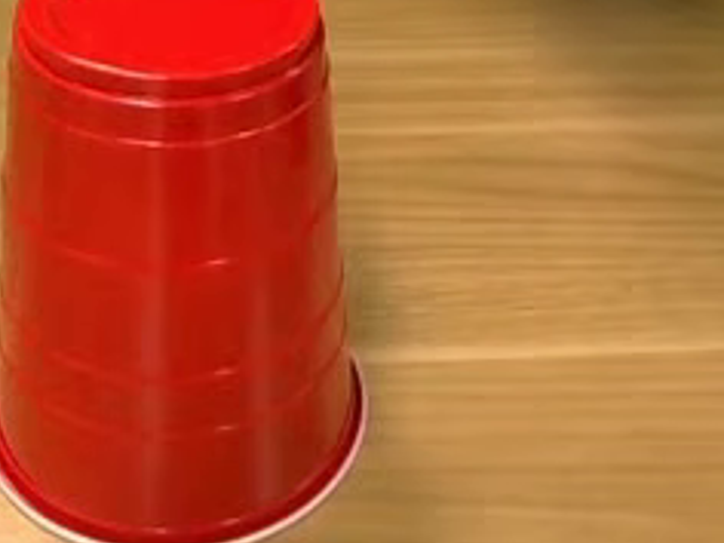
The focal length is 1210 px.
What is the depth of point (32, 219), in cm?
23.8
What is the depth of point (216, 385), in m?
0.252
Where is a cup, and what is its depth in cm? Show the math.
Pixel: (170, 394)
Endpoints: (1, 248), (338, 248)
Span in pixels = 338 - 1 = 337 px
Physical span ≈ 7.2 cm
Distance from the camera = focal length · physical span / span in pixels = 1210 · 7.2 / 337 = 25.9 cm
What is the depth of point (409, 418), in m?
0.302
